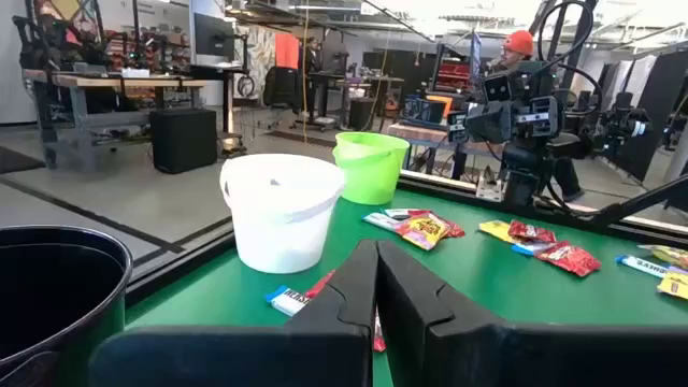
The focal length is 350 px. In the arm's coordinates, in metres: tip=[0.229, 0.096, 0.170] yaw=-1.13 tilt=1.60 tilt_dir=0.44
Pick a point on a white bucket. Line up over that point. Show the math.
White bucket: pixel (271, 200)
Where the gripper would land: below the picture
Offset right in the picture ≈ -0.085 m
Offset up in the picture ≈ 0.255 m
Picture right, in the arm's axes = (cos(yaw), sin(yaw)) = (cos(-1.13), sin(-1.13)) = (0.427, -0.904)
Picture up, in the arm's axes = (-sin(yaw), cos(yaw)) = (0.904, 0.427)
Move = offset right × picture right + offset up × picture up = -0.085 × (0.427, -0.904) + 0.255 × (0.904, 0.427) = (0.194, 0.186) m
Goal = tip + move = (0.229, 0.096) + (0.194, 0.186) = (0.423, 0.282) m
Distance to move = √(0.194² + 0.186²) = 0.269 m
Lined up to begin with (within 0.02 m)? 0.269 ≥ 0.02, so no
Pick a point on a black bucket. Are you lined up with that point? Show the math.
Black bucket: pixel (66, 263)
Where the gripper would land: below the picture
Offset right in the picture ≈ -0.206 m
Offset up in the picture ≈ 0.121 m
Picture right, in the arm's axes = (cos(yaw), sin(yaw)) = (cos(-1.13), sin(-1.13)) = (0.427, -0.904)
Picture up, in the arm's axes = (-sin(yaw), cos(yaw)) = (0.904, 0.427)
Move = offset right × picture right + offset up × picture up = -0.206 × (0.427, -0.904) + 0.121 × (0.904, 0.427) = (0.021, 0.238) m
Goal = tip + move = (0.229, 0.096) + (0.021, 0.238) = (0.250, 0.334) m
Distance to move = √(0.021² + 0.238²) = 0.239 m
Lined up (within 0.02 m)? 0.239 ≥ 0.02, so no
